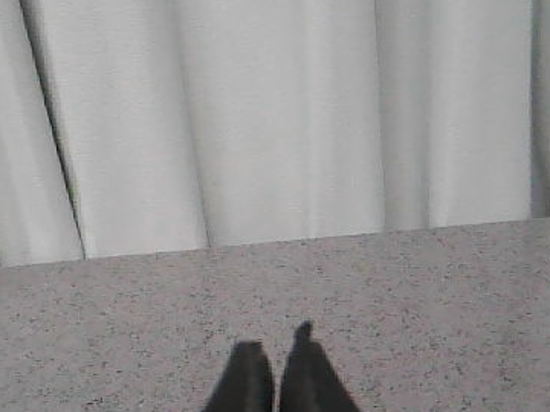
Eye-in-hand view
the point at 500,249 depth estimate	62.6 cm
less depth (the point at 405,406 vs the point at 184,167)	the point at 405,406
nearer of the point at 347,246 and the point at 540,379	the point at 540,379
